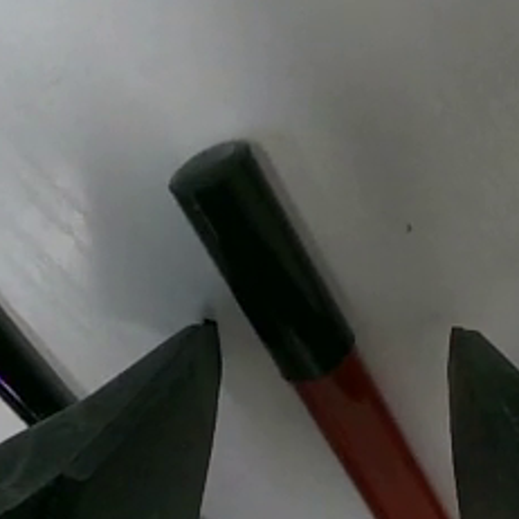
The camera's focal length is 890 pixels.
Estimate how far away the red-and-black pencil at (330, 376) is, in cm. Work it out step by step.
Actual span ≈ 1.2 cm
Endpoints: (299, 395), (361, 358)
Span in the image = √((361 - 299)² + (395 - 358)²) = 72 px
Distance from the camera = focal length · actual span / span in the image = 890 · 1.2 / 72 = 14.8 cm
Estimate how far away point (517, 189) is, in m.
0.144
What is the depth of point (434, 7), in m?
0.128
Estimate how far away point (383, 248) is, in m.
0.146
